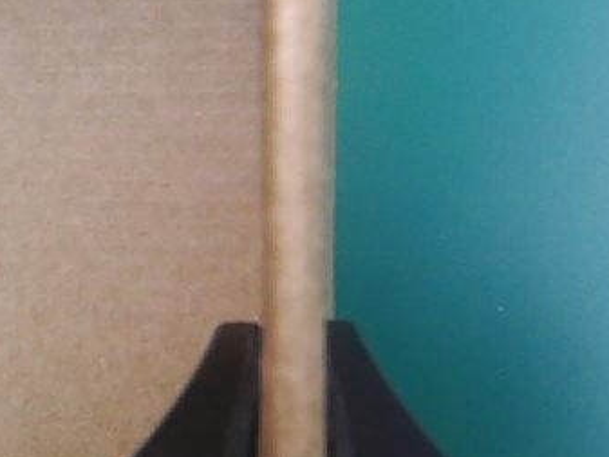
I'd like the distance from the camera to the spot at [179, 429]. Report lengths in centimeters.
9.1 centimeters.
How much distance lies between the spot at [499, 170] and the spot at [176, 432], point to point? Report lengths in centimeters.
26.2 centimeters.
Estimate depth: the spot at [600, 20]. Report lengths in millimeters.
340 millimeters.
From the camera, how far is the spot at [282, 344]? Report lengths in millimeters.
93 millimeters.
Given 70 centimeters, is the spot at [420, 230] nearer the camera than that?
Yes.
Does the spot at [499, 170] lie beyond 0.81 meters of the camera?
No.
